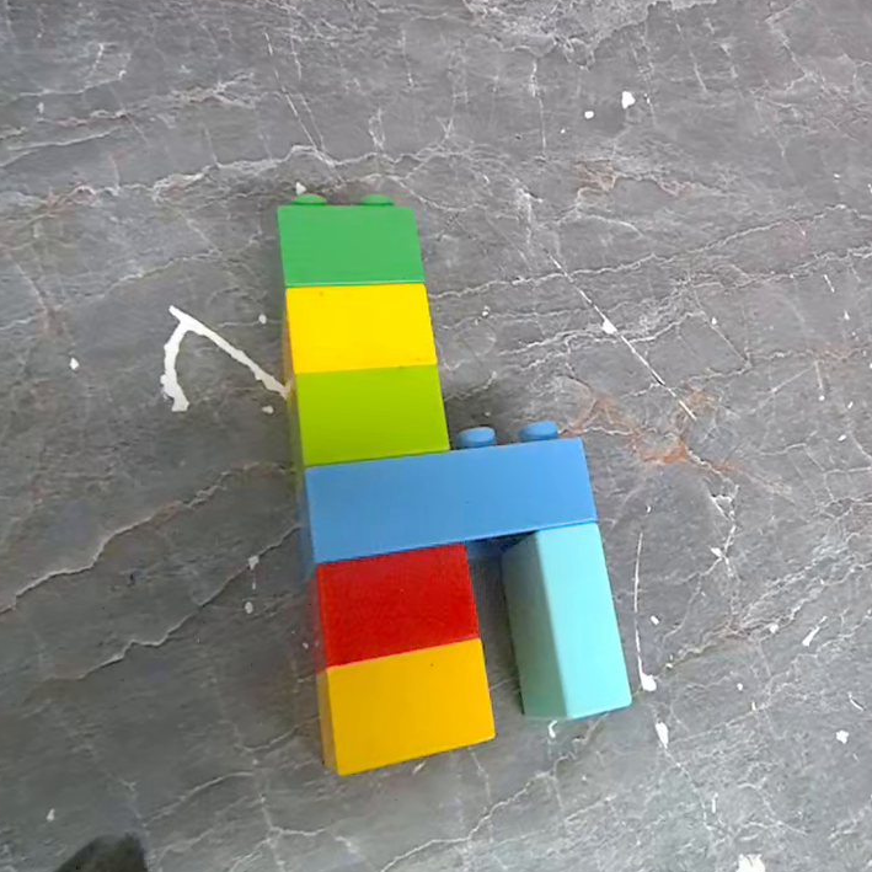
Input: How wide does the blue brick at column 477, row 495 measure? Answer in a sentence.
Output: The width across the blue brick at column 477, row 495 works out to 1.9 cm.
